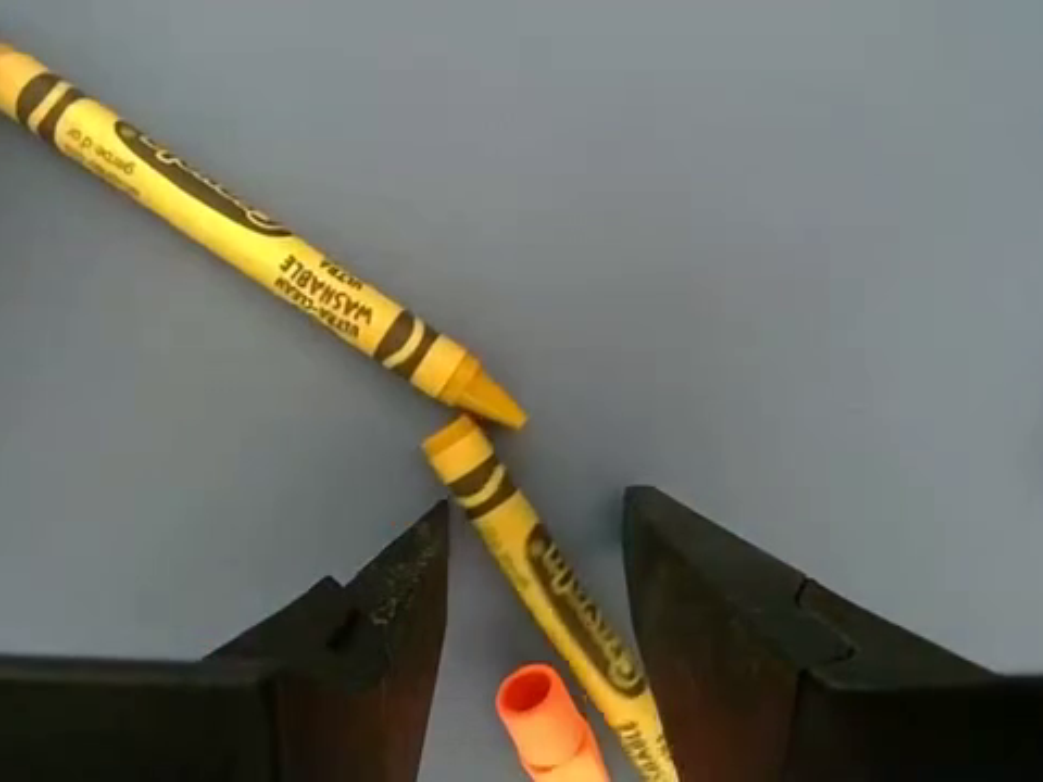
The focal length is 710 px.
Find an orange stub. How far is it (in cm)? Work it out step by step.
Location: (546, 726)
Endpoints: (516, 746), (581, 715)
Apparent span = √((581 − 516)² + (746 − 715)²) = 72 px
Actual span ≈ 1.0 cm
Depth = focal length × actual span / apparent span = 710 × 1.0 / 72 = 9.9 cm
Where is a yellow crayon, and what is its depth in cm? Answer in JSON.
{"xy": [35, 96], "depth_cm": 9.7}
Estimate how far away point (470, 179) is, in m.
0.106
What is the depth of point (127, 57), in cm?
10.3
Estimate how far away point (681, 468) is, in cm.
10.8
